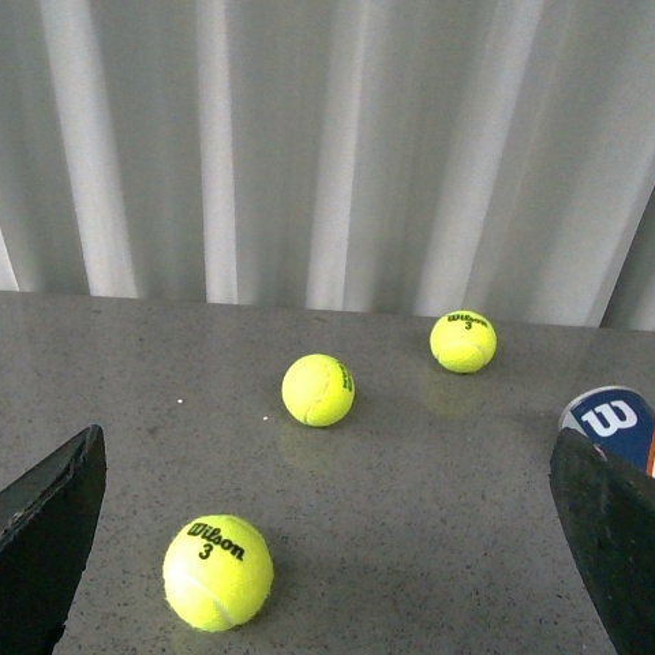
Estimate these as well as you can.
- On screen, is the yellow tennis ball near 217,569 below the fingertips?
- yes
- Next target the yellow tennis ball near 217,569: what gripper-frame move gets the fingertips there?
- left 4.2 centimetres, down 21.2 centimetres, forward 13.2 centimetres
